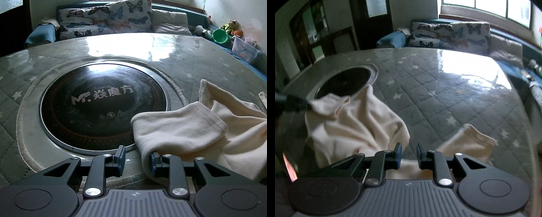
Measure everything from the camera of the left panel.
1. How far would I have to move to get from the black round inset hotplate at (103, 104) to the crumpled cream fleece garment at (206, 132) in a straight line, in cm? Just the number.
16.5
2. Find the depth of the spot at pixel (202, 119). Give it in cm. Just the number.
19.3
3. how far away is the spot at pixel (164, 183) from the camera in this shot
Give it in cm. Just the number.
15.2
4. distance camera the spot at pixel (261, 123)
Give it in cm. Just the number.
19.0
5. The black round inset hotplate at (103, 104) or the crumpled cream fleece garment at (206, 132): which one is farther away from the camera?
black round inset hotplate
